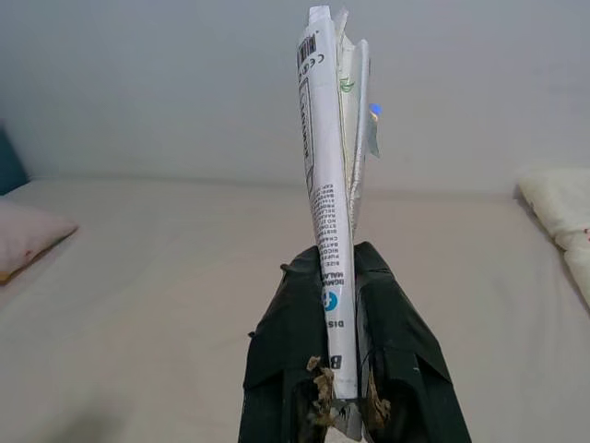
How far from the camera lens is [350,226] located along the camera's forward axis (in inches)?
3.81

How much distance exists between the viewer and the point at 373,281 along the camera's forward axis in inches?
3.33

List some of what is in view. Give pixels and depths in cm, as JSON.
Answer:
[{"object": "rolled printed packet", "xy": [324, 138], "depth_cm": 11.0}]

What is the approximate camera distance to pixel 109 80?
85.9cm

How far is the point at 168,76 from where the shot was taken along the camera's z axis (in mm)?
830

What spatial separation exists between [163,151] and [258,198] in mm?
275

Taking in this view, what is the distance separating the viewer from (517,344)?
20.15 inches

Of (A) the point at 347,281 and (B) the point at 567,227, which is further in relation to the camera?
(B) the point at 567,227

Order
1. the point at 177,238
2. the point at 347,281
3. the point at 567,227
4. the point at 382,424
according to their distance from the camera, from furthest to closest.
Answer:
the point at 177,238
the point at 567,227
the point at 347,281
the point at 382,424

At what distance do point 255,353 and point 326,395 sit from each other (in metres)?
0.015

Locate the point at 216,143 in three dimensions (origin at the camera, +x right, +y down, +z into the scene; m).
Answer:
(-0.188, -0.176, 0.889)

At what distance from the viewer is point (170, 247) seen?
0.752 meters

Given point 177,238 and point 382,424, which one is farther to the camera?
point 177,238

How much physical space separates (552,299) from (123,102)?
0.944 m

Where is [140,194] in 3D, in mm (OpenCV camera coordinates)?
(-383, -58, 926)

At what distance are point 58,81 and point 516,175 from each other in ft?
3.500

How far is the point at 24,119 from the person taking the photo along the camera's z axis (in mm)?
962

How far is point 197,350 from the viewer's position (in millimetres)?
532
